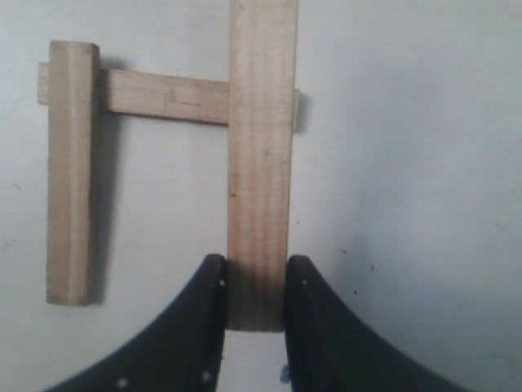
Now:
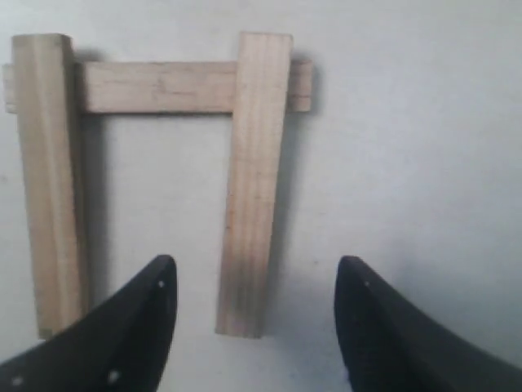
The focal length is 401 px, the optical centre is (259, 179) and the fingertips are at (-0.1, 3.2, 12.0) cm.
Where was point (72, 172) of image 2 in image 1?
[91, 159]
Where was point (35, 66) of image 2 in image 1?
[67, 68]
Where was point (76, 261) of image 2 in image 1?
[86, 237]
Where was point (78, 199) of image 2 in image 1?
[93, 182]
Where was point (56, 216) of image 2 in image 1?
[73, 195]
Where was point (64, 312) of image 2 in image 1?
[72, 281]
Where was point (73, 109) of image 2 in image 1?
[96, 106]
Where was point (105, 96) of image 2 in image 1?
[124, 99]
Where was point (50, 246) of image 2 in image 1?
[64, 222]
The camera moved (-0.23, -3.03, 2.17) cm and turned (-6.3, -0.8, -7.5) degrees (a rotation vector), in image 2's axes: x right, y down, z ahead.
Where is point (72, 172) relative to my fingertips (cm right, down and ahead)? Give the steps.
Match in image 1: (91, 159)
Lens distortion: small
Corrected for the turn = (91, 159) rotated by (6.3, 0.8, 7.5) degrees = (102, 93)
Disparity in y = 93 − 172 = -79 px
Pixels from centre = 93 − 179 = -86 px
Depth = (focal length × move down − pixels from centre × move ahead) ÷ disparity = (401 × (-3.03) − (-86) × 2.17) ÷ (-79) = (-1215.03 − (-186.62)) ÷ (-79) = -1028.41 ÷ (-79) = 13.0 cm
Right of the camera = (x − centre x) × depth ÷ focal length = (72 − 259) × 13.0 ÷ 401 = -6.1 cm
Down from the camera = (y − centre y) × depth ÷ focal length = (172 − 179) × 13.0 ÷ 401 = -0.2 cm
From the fingertips = (right, down, depth) − fingertips = (-6.1, -0.2, 13.0) − (-0.1, 3.2, 12.0) = (-6.0, -3.4, 1.0) cm
Between the fingers? no
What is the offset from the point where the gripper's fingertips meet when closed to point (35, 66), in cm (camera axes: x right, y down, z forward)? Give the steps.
Match in image 1: (67, 68)
Lens distortion: small
Corrected for the turn = (67, 68) rotated by (6.3, 0.8, 7.5) degrees = (86, -5)
Disparity in y = -5 − 66 = -71 px
Pixels from centre = -5 − 179 = -184 px
Depth = (focal length × move down − pixels from centre × move ahead) ÷ disparity = (401 × (-3.03) − (-184) × 2.17) ÷ (-71) = (-1215.03 − (-399.28)) ÷ (-71) = -815.75 ÷ (-71) = 11.5 cm
Right of the camera = (x − centre x) × depth ÷ focal length = (35 − 259) × 11.5 ÷ 401 = -6.4 cm
Down from the camera = (y − centre y) × depth ÷ focal length = (66 − 179) × 11.5 ÷ 401 = -3.2 cm
From the fingertips = (right, down, depth) − fingertips = (-6.4, -3.2, 11.5) − (-0.1, 3.2, 12.0) = (-6.3, -6.4, -0.5) cm
Between the fingers? no
